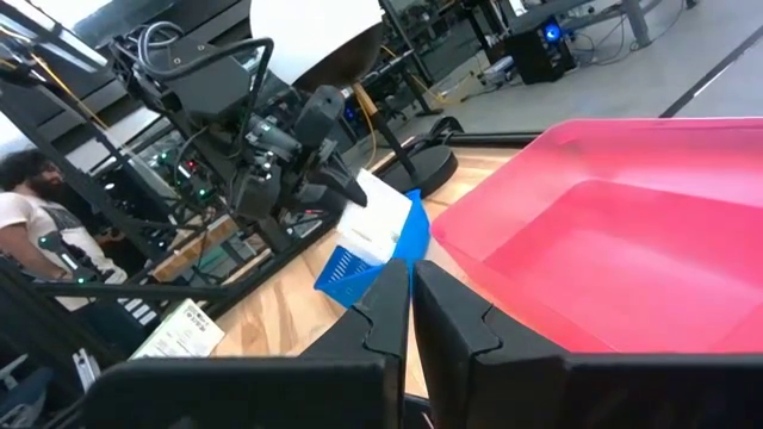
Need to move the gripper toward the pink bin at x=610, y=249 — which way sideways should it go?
right
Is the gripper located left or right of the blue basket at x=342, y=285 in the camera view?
right
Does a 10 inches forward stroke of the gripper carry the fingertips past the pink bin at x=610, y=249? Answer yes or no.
yes
